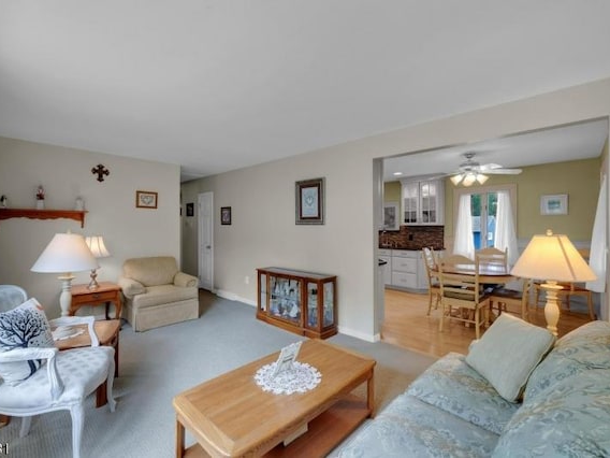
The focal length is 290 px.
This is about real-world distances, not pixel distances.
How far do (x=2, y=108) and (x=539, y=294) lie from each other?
7.14 m

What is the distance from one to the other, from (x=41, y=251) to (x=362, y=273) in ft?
13.2

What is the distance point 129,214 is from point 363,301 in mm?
3547

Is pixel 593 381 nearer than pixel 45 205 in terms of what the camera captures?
Yes

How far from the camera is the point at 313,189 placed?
3.97m

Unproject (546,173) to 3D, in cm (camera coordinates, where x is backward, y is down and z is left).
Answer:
(-505, -93, -403)

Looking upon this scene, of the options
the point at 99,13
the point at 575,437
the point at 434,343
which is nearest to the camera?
the point at 575,437

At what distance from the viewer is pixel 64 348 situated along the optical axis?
194cm

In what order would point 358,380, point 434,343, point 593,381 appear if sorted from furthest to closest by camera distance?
1. point 434,343
2. point 358,380
3. point 593,381

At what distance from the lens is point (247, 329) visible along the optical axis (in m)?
3.73

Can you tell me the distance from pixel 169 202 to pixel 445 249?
5373 millimetres

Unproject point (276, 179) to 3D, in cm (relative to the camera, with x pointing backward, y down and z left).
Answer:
(-451, -77, 45)

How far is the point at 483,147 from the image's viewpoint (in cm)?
397

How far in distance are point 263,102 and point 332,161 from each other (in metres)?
1.52

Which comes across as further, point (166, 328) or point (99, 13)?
point (166, 328)

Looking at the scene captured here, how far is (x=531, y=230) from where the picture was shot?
17.1 feet

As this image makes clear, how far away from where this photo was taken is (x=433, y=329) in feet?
12.4

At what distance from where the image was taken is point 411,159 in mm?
4588

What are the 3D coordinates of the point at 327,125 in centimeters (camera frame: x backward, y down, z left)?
(-302, -107, -22)

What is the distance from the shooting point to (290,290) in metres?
3.85

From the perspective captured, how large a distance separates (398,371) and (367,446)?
1.68 meters

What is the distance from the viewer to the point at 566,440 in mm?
748

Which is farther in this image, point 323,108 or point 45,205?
point 45,205
